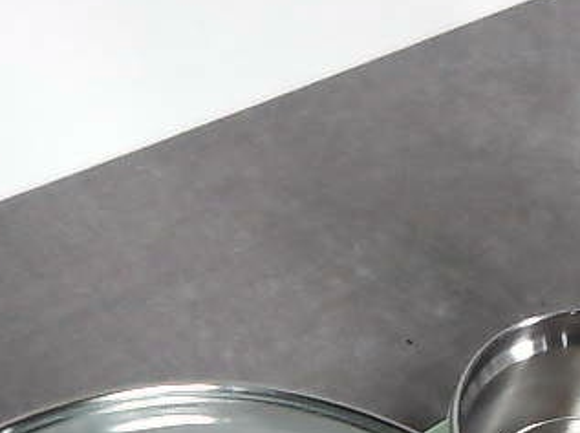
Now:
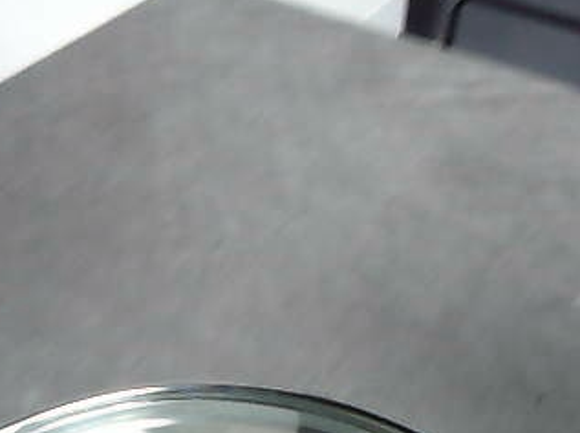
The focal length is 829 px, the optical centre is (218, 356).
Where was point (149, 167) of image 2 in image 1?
[565, 137]
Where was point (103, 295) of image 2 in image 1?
[512, 239]
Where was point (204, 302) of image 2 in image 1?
out of view
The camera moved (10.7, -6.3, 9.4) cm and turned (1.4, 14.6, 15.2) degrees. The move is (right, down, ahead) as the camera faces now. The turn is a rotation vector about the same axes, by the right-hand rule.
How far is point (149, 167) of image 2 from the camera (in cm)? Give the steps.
Same point in image 1: (565, 137)
Lens distortion: small
Without the rotation = (565, 137) rotated by (-1.4, -14.6, -15.2) degrees = (276, 120)
Shift in x = 276 - 149 = 127 px
Pixels from centre = 276 - 218 = 58 px
Depth = (focal length · move right - pixels from centre · move ahead) / shift = (829 · 10.7 - 58 · 9.4) / 127 = (8870.3 - 545.2) / 127 = 8325.1 / 127 = 65.6 cm
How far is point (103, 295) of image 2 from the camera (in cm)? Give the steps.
Same point in image 1: (512, 239)
Lens distortion: small
Without the rotation = (512, 239) rotated by (-1.4, -14.6, -15.2) degrees = (256, 223)
Shift in x = 256 - 103 = 153 px
Pixels from centre = 256 - 218 = 38 px
Depth = (focal length · move right - pixels from centre · move ahead) / shift = (829 · 10.7 - 38 · 9.4) / 153 = (8870.3 - 357.2) / 153 = 8513.1 / 153 = 55.6 cm
